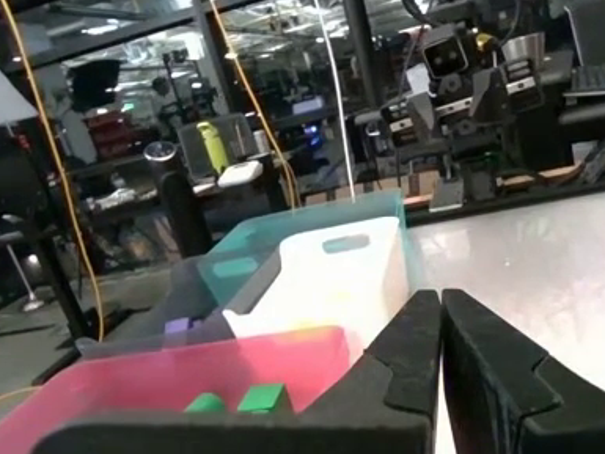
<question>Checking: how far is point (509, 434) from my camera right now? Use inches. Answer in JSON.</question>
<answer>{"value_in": 2.3}</answer>
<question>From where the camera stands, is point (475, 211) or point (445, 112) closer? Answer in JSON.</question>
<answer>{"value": "point (445, 112)"}</answer>
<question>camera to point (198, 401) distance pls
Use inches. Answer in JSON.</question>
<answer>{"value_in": 16.3}</answer>
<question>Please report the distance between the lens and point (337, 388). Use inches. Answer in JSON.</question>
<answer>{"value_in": 2.6}</answer>
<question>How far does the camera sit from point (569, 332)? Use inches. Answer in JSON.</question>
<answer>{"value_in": 15.4}</answer>
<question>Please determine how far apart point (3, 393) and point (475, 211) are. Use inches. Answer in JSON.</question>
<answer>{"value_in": 102.3}</answer>
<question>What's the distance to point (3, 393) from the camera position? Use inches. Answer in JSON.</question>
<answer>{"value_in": 101.6}</answer>
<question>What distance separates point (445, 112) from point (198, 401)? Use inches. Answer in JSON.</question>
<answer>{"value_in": 15.9}</answer>
